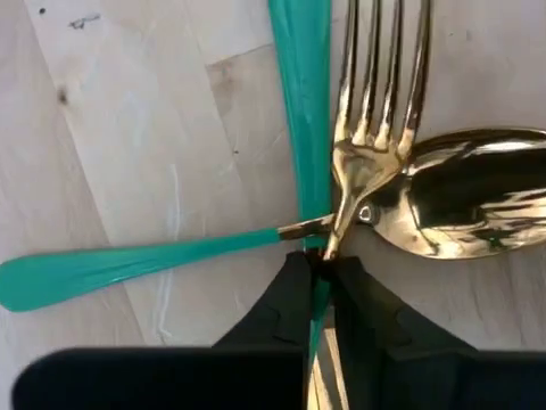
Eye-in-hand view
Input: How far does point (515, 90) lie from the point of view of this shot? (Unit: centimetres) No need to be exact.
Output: approximately 9 cm
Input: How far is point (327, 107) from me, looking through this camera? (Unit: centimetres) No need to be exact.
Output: approximately 10 cm
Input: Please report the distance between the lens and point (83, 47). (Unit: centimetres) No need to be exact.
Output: approximately 10 cm
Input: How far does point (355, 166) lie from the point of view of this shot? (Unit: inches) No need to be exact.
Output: approximately 4 in
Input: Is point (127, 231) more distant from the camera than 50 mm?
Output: yes
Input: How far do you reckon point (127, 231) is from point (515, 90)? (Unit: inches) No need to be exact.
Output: approximately 4 in
